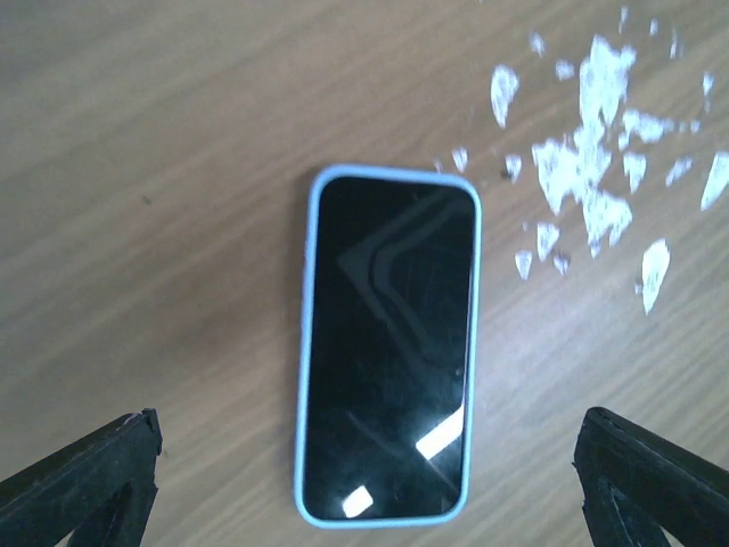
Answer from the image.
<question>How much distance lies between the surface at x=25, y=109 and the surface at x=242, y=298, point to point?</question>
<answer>Around 11.3 centimetres</answer>
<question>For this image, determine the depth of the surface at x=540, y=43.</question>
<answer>Around 21.7 centimetres</answer>
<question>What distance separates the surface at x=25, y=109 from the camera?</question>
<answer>Around 17.6 centimetres</answer>
